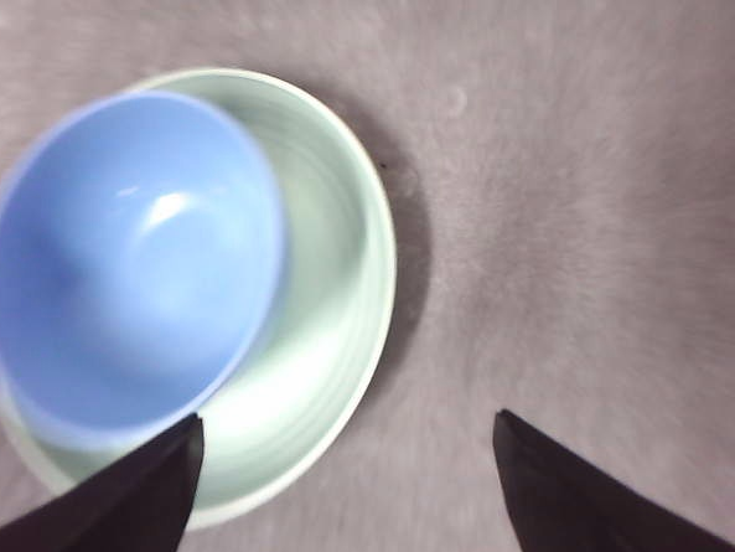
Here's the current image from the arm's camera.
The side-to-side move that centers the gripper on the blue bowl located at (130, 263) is 11.0 centimeters to the left.
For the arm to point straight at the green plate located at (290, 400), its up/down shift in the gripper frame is 6.1 centimeters down.
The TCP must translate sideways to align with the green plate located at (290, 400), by 2.6 centimeters to the left.
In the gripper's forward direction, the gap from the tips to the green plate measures 11.1 centimeters.
